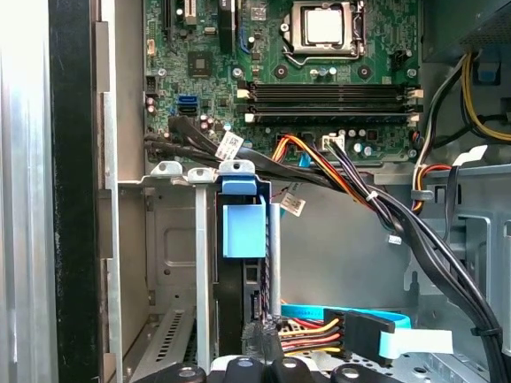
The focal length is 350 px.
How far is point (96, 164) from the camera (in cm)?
15.3
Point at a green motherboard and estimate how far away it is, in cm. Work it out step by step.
Position in the image: (358, 34)
Opposite edges: (146, 74), (417, 74)
Size in the image = 417 − 146 = 271 px
Real size ≈ 24.1 cm
Distance = focal length × real size ÷ size in the image = 350 × 24.1 ÷ 271 = 31.1 cm
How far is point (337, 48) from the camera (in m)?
0.305
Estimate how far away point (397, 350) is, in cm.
11.2
